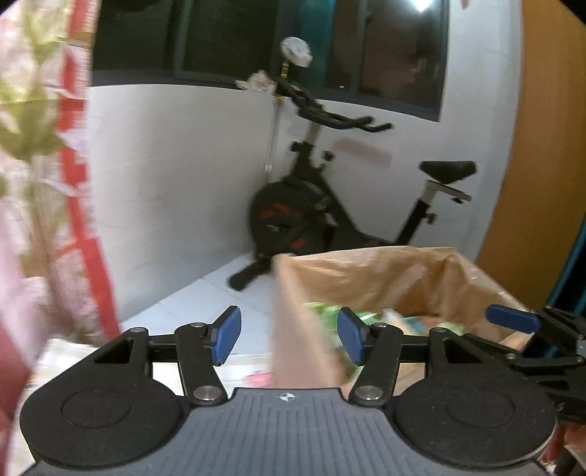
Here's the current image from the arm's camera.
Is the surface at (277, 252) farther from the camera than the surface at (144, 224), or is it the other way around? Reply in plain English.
Between the surface at (277, 252) and the surface at (144, 224), the one lying at greater depth is the surface at (277, 252).
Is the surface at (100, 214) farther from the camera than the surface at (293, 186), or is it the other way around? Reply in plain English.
Between the surface at (100, 214) and the surface at (293, 186), the one lying at greater depth is the surface at (293, 186).
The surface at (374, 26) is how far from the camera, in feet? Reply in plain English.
Along the camera's viewing axis, the surface at (374, 26) is 3.7 ft out.
